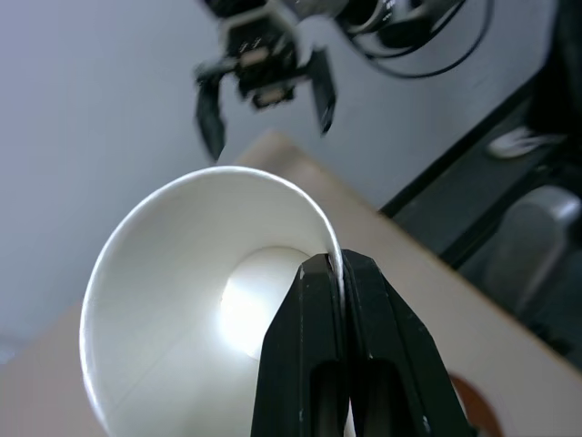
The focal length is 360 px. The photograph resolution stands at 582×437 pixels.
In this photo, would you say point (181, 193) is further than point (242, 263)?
No

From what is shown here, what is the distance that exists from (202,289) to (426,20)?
343 millimetres

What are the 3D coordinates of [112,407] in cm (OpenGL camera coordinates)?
(-4.4, -4.6, -8.8)

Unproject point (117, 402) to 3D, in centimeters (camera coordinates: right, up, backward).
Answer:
(-4.4, -4.7, -9.0)

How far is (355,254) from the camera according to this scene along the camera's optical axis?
3.34 inches

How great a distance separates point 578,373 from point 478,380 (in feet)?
0.231

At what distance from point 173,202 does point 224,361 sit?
76 millimetres

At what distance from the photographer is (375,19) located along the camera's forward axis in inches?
13.36

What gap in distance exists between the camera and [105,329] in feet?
0.317

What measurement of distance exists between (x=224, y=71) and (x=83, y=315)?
0.755ft

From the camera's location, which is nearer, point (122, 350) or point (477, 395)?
point (122, 350)

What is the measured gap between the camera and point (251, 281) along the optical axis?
15.7 cm

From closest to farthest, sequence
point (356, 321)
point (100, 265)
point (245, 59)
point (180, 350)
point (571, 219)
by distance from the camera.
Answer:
point (356, 321) → point (100, 265) → point (180, 350) → point (245, 59) → point (571, 219)

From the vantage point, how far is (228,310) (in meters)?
0.155

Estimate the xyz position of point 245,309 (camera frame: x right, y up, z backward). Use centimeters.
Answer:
(-2.0, -3.9, -15.6)

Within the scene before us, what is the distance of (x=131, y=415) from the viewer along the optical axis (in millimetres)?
91

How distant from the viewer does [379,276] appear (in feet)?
0.251

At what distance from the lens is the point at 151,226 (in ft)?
0.334

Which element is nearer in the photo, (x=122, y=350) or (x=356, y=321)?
(x=356, y=321)

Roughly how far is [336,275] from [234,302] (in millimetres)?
87

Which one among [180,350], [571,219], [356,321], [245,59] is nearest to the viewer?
[356,321]

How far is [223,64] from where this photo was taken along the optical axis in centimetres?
27.4

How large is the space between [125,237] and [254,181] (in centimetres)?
3.8
